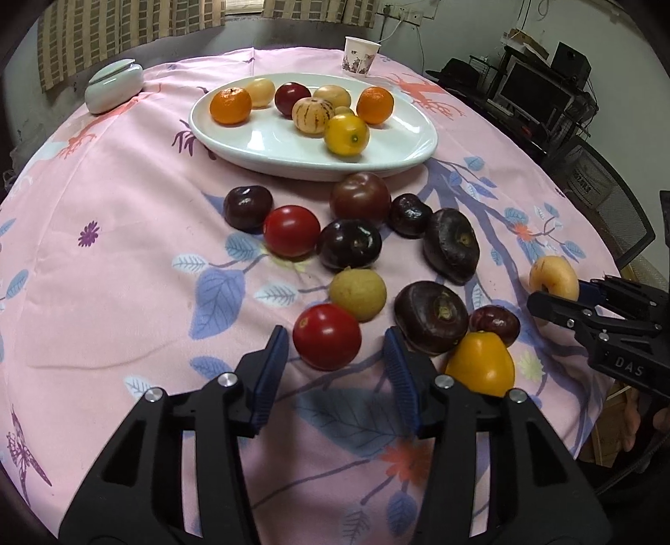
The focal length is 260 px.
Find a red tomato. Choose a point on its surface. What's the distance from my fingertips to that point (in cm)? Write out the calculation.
Where the fingertips would meet: pixel (334, 333), depth: about 13.1 cm
Red tomato: pixel (327, 336), depth: about 10.3 cm
Forward = object depth - fingertip depth = 10.3 - 13.1 = -2.8 cm
Right of the fingertips: about -0.3 cm
Down from the fingertips: about -0.6 cm
Distance = sqrt(forward^2 + right^2 + down^2) = sqrt((-2.8)^2 + (-0.3)^2 + (-0.6)^2) = 2.9 cm
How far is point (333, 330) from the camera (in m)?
0.105
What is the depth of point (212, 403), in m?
0.063
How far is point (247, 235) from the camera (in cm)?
15.3
